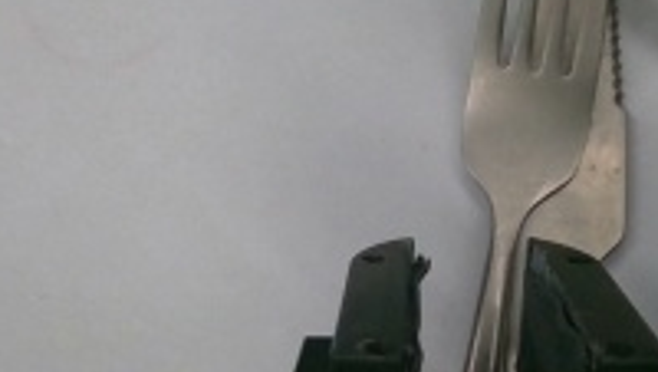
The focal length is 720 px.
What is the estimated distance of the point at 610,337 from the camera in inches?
2.83

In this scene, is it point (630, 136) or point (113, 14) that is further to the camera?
point (113, 14)

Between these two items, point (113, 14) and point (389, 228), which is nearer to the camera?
point (389, 228)

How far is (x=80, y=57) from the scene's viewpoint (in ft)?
0.515

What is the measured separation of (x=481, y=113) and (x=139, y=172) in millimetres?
69

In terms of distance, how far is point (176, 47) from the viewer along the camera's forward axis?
0.503 ft

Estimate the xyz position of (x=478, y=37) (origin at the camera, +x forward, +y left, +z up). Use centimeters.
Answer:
(13.7, -2.9, 2.8)

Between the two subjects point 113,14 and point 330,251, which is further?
point 113,14

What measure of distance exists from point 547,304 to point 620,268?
4.8 cm

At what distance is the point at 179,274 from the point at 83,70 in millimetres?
49

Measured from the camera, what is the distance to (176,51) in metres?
0.153

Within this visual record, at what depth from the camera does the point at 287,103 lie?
0.146 metres

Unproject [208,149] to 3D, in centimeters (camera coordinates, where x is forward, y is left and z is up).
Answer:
(14.7, 2.4, 0.7)

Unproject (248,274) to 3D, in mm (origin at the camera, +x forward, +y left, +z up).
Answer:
(139, 15, -17)

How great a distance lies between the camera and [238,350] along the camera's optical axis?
5.35 inches

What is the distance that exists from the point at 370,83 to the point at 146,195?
1.96 inches

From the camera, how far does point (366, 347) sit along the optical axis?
0.076 m

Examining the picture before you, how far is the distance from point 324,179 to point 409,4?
0.039 metres

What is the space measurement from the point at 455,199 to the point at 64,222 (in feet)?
0.258

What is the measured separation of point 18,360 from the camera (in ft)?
0.472

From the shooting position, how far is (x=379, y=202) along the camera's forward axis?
13.8 centimetres
